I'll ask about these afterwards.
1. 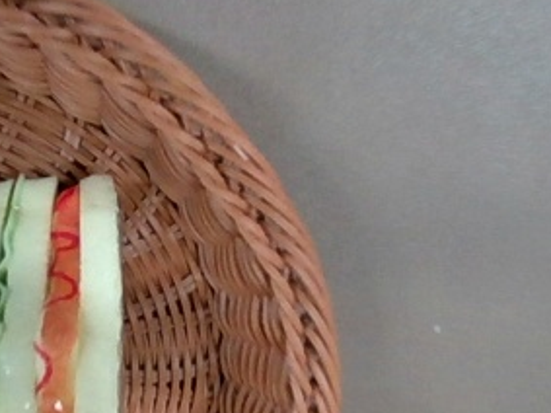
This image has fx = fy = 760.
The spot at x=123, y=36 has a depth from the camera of 20.7 cm.
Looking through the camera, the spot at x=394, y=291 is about 28.4 cm away.
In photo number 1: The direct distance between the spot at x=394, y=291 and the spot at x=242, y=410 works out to 7.1 cm.
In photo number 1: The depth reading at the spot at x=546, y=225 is 28.2 cm.
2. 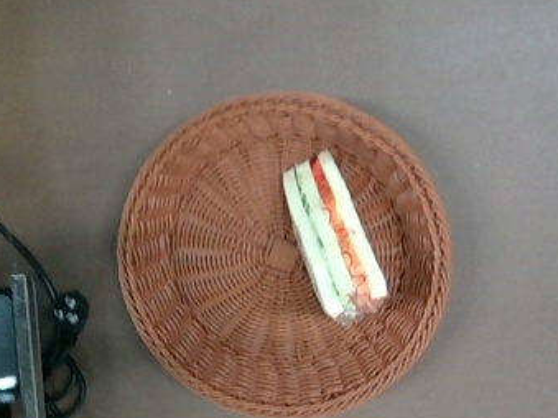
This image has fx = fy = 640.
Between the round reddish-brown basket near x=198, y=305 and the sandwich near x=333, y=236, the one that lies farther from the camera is the round reddish-brown basket.
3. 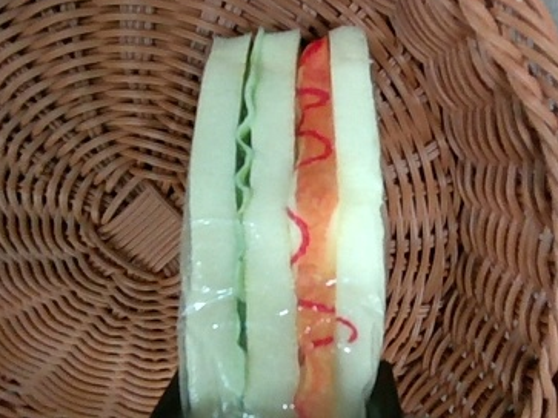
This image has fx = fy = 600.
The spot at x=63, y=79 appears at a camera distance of 20.6 cm.
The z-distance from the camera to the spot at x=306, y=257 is 13.9 cm.
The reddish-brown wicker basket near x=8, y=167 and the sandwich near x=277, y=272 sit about 12.9 cm from each other.
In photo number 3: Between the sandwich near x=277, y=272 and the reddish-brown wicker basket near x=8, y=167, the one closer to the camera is the sandwich.
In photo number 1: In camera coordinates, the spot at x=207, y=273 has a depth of 25.4 cm.
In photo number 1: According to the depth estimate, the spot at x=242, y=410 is 25.9 cm from the camera.
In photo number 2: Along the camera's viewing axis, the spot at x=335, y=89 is 58.0 cm out.
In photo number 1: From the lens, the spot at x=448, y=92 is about 26.8 cm away.
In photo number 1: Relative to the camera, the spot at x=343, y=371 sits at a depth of 29.0 cm.
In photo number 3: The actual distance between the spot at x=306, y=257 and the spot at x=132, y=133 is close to 9.8 cm.
